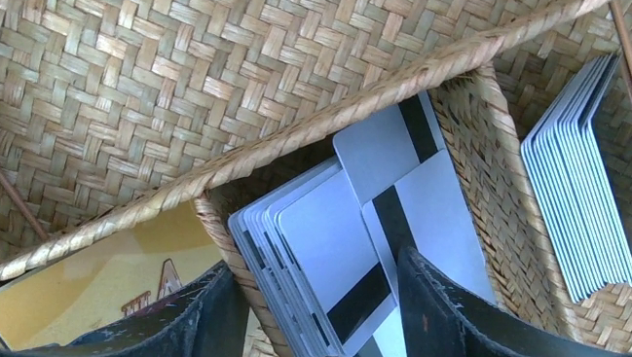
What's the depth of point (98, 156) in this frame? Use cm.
About 17.0 cm
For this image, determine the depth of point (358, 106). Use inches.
About 4.3 in
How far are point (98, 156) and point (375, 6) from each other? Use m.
About 0.122 m
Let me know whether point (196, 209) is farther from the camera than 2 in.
Yes
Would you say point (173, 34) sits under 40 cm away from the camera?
Yes
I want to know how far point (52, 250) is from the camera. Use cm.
About 11.5 cm
